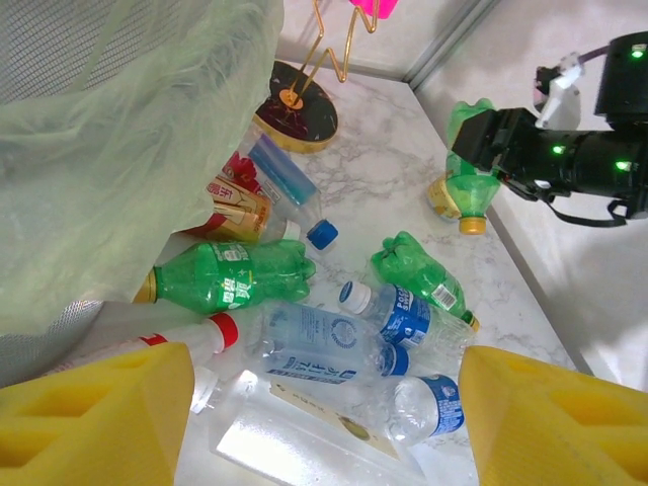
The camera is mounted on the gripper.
Q: Relative to my gripper, is the blue label at column 406, row 328 on the left or the right? Reply in plain English.
A: Right.
Q: In this picture, how far from the camera is the blue label at column 406, row 328? Answer in cm. Reply in plain English.
A: It's roughly 40.1 cm from the lens.
Q: Which way is the green bottle at column 215, row 277 from the fingertips, left or right, and how far? Answer in cm. Reply in plain English.
A: Looks like 9.1 cm left.
Q: Question for the scene: gripper goes 30 cm ahead in its facing direction — is the green bottle at column 215, row 277 still beyond it?
A: no
